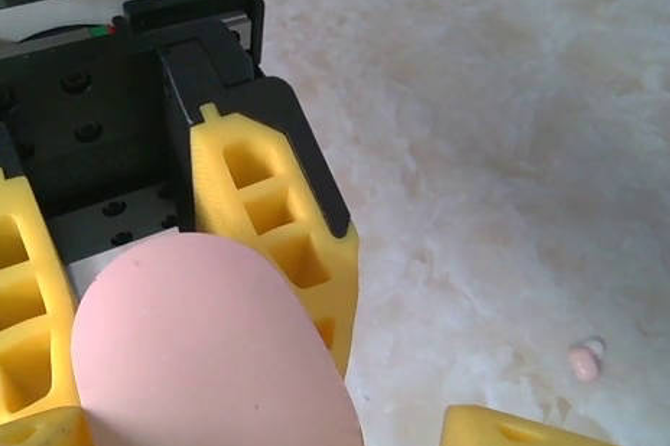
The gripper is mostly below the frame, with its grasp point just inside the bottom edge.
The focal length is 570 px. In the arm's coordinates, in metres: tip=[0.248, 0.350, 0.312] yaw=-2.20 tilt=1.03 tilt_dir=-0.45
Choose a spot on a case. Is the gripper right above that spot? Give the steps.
Case: at (215, 401)
Where the gripper would land: (269, 434)
Error right in the image ≈ -0.005 m
Error up in the image ≈ 0.002 m
Image right, in the arm's axes = (cos(yaw), sin(yaw)) = (cos(-2.20), sin(-2.20)) = (-0.589, -0.808)
Image up, in the arm's axes = (-sin(yaw), cos(yaw)) = (0.808, -0.589)
Move = error right × image right + error up × image up = -0.005 × (-0.589, -0.808) + 0.002 × (0.808, -0.589) = (0.005, 0.003) m
Goal = tip + move = (0.248, 0.350) + (0.005, 0.003) = (0.253, 0.353) m
Distance to move = √(0.005² + 0.003²) = 0.006 m
Lined up (within 0.02 m)? 0.006 < 0.02, so yes
